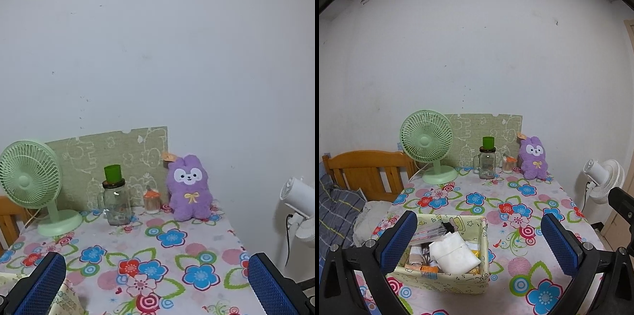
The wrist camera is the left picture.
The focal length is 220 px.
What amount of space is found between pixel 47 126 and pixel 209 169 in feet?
2.040

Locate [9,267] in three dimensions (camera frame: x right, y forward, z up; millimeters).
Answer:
(-421, 458, -291)

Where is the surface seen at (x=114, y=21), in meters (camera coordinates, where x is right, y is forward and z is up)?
(-0.148, 0.672, 0.494)

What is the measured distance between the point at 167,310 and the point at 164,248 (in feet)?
0.681

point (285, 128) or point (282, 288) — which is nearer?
point (282, 288)

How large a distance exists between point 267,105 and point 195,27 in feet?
1.286

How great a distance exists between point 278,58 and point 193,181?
1.962ft

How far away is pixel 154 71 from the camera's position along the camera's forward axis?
0.718 meters

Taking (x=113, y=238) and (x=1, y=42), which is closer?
(x=113, y=238)

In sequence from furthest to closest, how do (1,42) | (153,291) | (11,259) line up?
(1,42)
(11,259)
(153,291)

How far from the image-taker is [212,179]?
0.797 m

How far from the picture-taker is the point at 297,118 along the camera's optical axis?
75.3 centimetres

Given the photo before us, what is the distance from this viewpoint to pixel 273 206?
82.4 cm

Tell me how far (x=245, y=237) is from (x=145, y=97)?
2.297 ft

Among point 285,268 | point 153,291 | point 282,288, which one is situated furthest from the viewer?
point 285,268

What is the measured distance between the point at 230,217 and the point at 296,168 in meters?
0.354

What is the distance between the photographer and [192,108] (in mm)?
746

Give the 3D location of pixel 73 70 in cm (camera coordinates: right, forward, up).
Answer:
(-29.4, 70.7, 32.0)

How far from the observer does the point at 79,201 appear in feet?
2.648

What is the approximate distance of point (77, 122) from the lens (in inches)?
29.41

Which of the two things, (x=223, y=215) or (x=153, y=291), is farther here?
(x=223, y=215)

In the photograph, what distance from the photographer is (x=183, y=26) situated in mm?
683

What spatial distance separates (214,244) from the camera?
1.702ft
